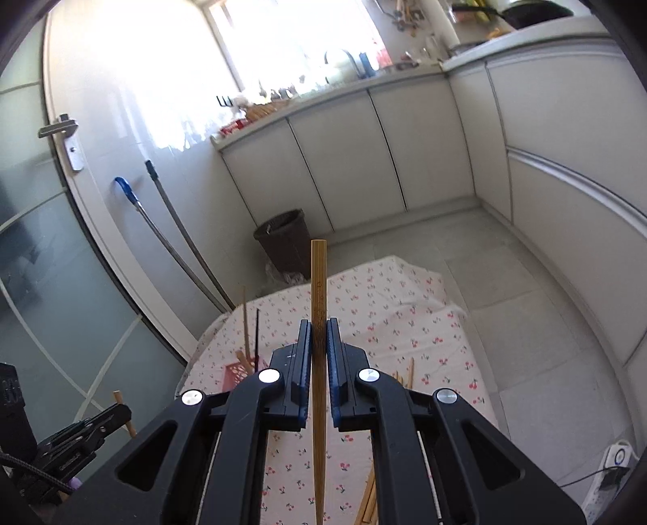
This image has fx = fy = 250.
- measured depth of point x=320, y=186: 120.5 cm
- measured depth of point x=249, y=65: 137.8 cm
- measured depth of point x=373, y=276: 58.1 cm
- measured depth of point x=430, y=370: 33.5 cm
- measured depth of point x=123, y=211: 57.1 cm
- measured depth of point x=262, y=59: 134.6 cm
